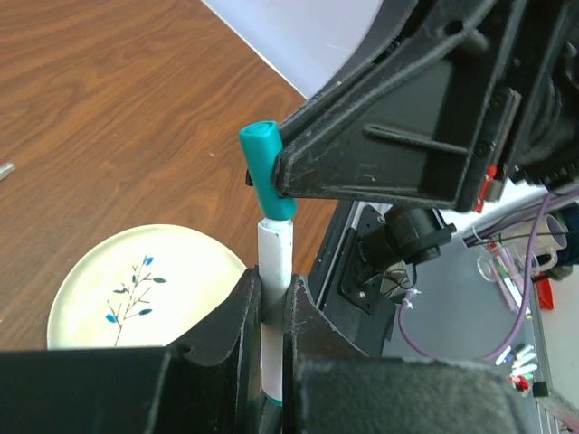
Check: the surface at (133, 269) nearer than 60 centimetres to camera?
Yes.

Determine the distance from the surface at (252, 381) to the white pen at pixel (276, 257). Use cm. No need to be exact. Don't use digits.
Four centimetres.

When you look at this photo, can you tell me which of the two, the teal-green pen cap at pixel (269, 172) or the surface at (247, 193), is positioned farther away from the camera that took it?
The surface at (247, 193).

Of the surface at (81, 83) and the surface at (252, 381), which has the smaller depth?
The surface at (252, 381).

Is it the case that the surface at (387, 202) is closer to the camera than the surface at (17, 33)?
Yes.

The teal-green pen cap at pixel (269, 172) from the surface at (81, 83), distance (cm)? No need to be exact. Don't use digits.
Forty-two centimetres.

